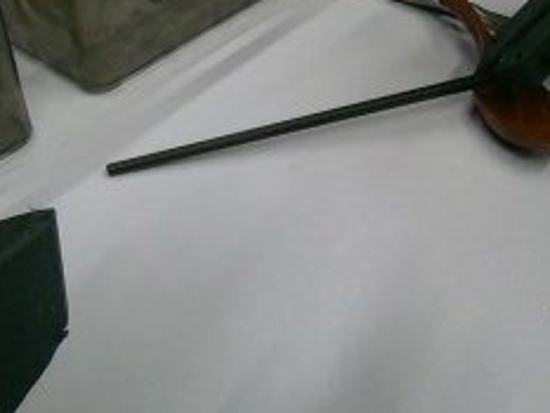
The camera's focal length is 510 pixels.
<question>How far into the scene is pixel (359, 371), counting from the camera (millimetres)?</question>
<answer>Around 158 mm</answer>
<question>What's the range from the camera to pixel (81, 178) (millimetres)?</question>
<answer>Around 194 mm</answer>
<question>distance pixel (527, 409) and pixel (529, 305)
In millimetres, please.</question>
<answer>Around 39 mm</answer>
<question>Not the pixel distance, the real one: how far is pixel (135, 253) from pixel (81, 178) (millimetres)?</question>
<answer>Around 42 mm</answer>
